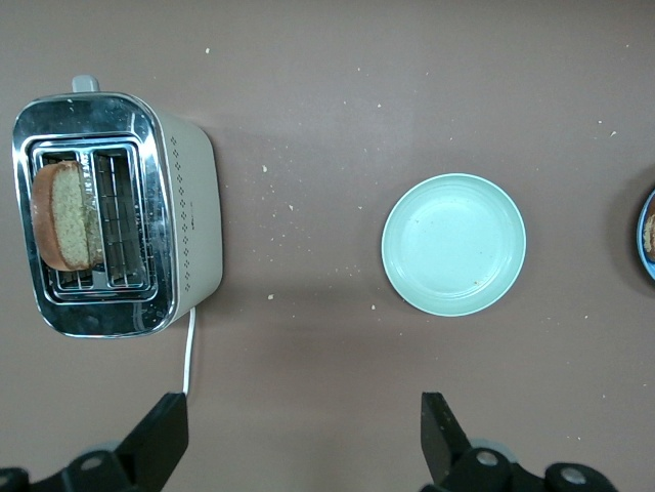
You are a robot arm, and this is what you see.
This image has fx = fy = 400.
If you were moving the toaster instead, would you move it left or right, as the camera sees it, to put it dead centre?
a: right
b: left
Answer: a: right
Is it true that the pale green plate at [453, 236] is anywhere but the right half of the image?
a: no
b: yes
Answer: a: no
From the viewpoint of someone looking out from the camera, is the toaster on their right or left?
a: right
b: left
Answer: b: left
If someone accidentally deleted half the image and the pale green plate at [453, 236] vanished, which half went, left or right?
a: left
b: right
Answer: b: right
